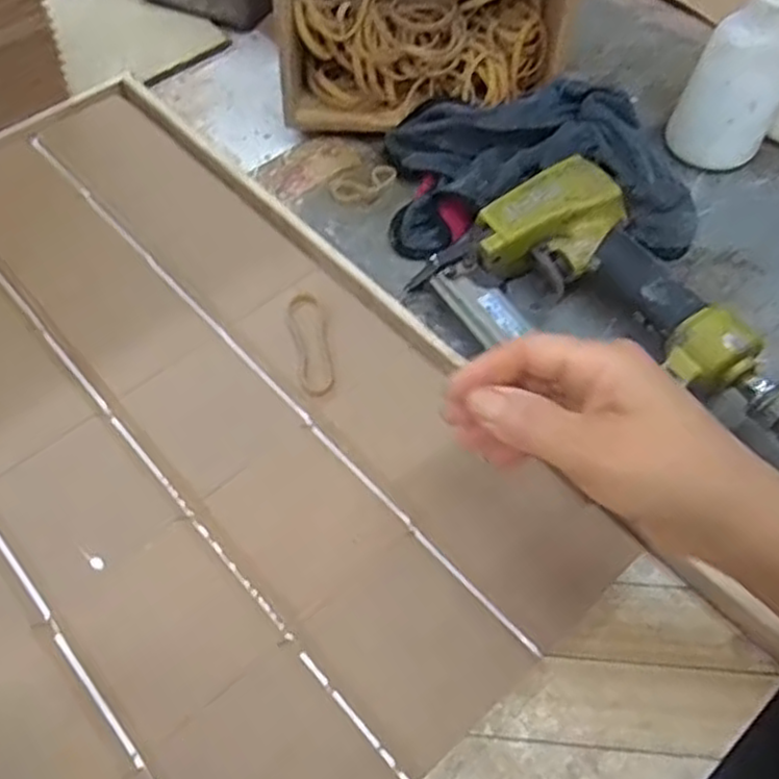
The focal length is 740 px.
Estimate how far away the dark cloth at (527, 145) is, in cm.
50.3
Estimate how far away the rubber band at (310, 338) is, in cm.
45.4
